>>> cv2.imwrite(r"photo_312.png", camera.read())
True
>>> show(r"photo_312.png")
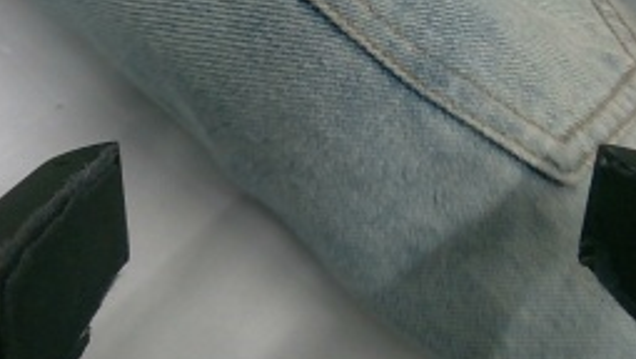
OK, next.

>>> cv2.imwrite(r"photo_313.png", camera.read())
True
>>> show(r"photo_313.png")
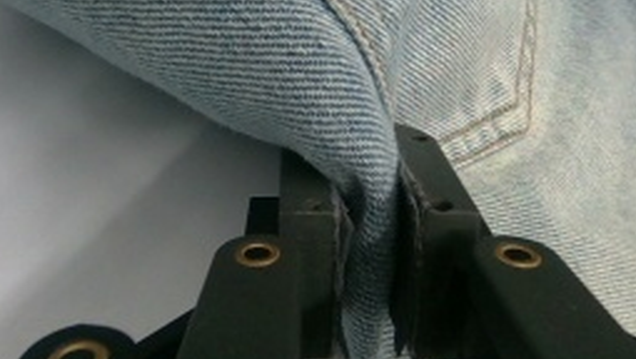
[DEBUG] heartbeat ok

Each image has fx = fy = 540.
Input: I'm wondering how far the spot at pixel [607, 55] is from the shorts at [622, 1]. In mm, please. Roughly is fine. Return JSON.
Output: {"answer_mm": 23}
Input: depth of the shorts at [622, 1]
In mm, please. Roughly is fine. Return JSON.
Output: {"answer_mm": 190}
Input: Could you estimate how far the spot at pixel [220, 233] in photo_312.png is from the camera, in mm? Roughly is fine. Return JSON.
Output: {"answer_mm": 129}
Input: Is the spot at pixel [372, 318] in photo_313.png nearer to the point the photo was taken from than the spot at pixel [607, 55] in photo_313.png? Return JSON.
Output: {"answer": true}
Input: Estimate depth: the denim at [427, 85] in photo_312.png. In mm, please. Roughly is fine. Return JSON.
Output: {"answer_mm": 112}
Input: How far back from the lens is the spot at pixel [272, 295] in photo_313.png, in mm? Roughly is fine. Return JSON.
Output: {"answer_mm": 65}
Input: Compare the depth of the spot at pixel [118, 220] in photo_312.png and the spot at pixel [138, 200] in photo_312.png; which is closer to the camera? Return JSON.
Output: {"answer": "spot at pixel [118, 220] in photo_312.png"}
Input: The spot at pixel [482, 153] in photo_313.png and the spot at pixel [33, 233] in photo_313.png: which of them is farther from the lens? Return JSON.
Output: {"answer": "spot at pixel [482, 153] in photo_313.png"}
